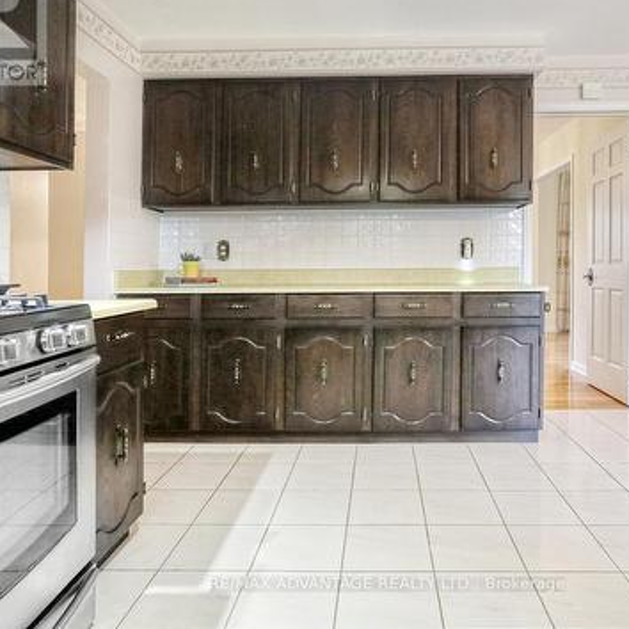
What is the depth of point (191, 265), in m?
3.787
